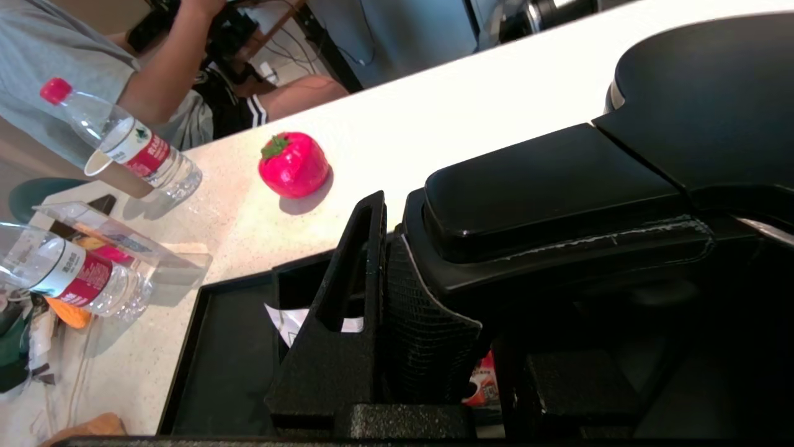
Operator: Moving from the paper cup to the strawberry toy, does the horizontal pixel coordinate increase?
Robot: yes
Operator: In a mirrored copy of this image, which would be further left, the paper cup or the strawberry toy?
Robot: the strawberry toy
